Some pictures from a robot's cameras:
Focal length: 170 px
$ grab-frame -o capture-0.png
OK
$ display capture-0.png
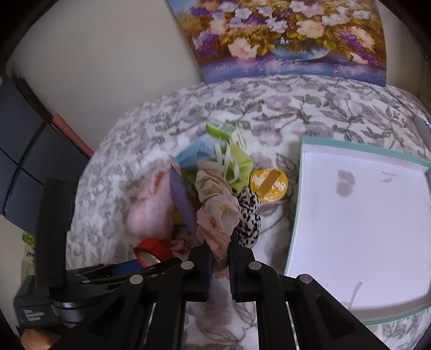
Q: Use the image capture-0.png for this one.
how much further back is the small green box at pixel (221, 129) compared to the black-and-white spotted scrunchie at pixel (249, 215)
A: 76 mm
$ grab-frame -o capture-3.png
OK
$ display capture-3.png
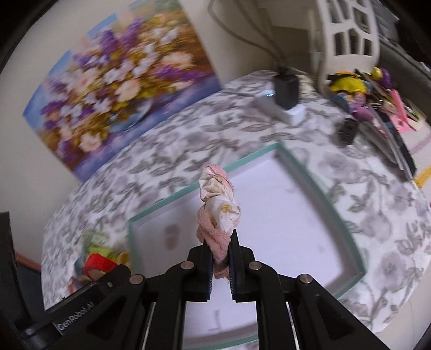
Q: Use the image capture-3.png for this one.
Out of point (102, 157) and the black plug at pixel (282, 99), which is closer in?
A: the black plug at pixel (282, 99)
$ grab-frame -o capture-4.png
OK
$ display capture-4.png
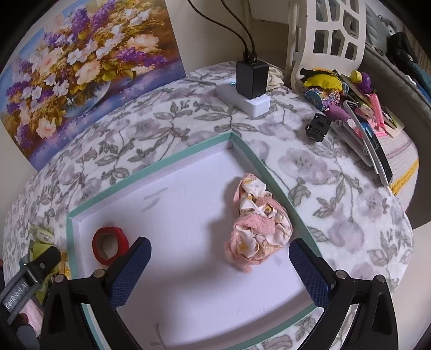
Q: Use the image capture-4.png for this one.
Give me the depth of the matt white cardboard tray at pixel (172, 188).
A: 216 mm
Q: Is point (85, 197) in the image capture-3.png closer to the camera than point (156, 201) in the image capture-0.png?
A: no
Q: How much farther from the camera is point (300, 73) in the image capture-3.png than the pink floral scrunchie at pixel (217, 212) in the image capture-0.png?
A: 268 mm
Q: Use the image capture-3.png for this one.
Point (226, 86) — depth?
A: 450 mm
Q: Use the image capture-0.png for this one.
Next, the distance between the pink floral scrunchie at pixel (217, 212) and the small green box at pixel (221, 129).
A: 179 mm
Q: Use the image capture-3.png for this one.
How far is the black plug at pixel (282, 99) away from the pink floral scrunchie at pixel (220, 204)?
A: 269 mm
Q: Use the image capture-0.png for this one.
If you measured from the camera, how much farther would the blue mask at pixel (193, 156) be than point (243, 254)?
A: 104 mm
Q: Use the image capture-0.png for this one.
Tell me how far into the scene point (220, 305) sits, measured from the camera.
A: 169 mm
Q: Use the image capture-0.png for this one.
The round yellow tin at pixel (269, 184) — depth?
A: 209 mm
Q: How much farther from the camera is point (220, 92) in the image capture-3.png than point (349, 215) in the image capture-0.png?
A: 276 mm
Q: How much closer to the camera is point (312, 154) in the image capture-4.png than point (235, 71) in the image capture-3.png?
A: 235 mm
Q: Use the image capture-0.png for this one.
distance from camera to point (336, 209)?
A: 172 mm
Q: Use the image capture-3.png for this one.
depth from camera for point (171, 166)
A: 337 mm
